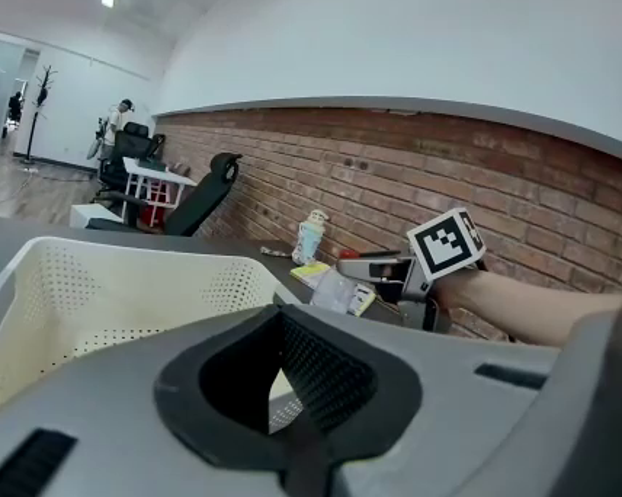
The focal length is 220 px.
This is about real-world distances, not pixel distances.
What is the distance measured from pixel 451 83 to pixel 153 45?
515.4 cm

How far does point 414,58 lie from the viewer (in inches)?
21.34

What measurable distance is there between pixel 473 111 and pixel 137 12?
5.136 meters

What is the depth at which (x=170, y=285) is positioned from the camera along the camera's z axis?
1.059 feet

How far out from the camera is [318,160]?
95.9 centimetres

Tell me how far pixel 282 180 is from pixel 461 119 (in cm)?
83.2

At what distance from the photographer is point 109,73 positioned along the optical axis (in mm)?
2145

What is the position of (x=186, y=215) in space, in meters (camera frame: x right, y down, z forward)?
(-0.664, -0.157, 1.055)

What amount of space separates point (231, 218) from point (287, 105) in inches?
31.05

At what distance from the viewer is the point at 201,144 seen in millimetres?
1724

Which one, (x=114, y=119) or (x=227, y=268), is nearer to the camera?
(x=227, y=268)

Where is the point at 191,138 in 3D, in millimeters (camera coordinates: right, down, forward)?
(-1253, -1125, 1888)

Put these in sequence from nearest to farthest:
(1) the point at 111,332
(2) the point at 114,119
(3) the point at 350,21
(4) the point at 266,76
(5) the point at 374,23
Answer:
1. (1) the point at 111,332
2. (5) the point at 374,23
3. (3) the point at 350,21
4. (4) the point at 266,76
5. (2) the point at 114,119

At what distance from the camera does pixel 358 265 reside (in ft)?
1.067

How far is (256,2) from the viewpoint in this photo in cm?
105.8

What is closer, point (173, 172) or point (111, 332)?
point (111, 332)

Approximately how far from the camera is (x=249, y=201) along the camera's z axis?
1.258 meters

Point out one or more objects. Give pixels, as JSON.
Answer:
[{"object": "box", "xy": [26, 263]}]
